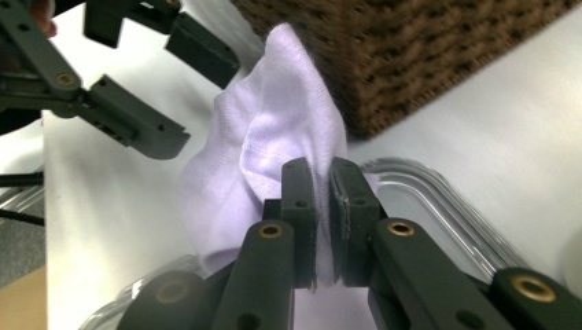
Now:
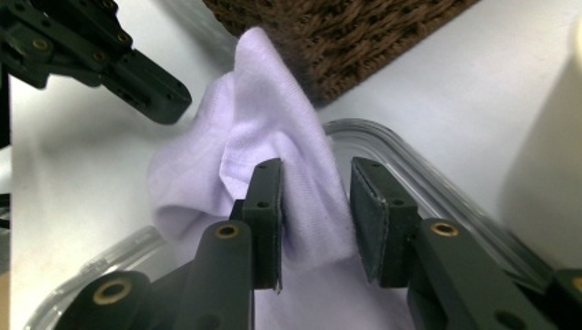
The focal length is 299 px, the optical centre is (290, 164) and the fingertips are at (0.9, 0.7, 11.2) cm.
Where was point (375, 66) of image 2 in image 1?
[424, 102]
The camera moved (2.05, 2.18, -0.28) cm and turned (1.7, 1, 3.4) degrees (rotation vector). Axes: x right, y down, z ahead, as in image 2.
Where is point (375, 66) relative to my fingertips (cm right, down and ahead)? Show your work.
Same point in image 1: (424, 102)
Lens distortion: small
Corrected for the turn = (424, 102) rotated by (-1.7, -1, -3.4) degrees = (413, 104)
Disparity in x = 413 - 375 = 38 px
Pixels from centre = 413 - 290 = 123 px
Depth = (focal length · move right - pixels from centre · move ahead) / disparity = (299 · 2.05 - 123 · (-0.28)) / 38 = (612.95 - (-34.44)) / 38 = 647.39 / 38 = 17.0 cm
Right of the camera = (x - centre x) · depth / focal length = (375 - 290) · 17.0 / 299 = 4.8 cm
Down from the camera = (y - centre y) · depth / focal length = (66 - 164) · 17.0 / 299 = -5.6 cm
From the fingertips = (right, down, depth) - fingertips = (4.8, -5.6, 17.0) - (0.9, 0.7, 11.2) = (3.9, -6.3, 5.8) cm
Between the fingers? no
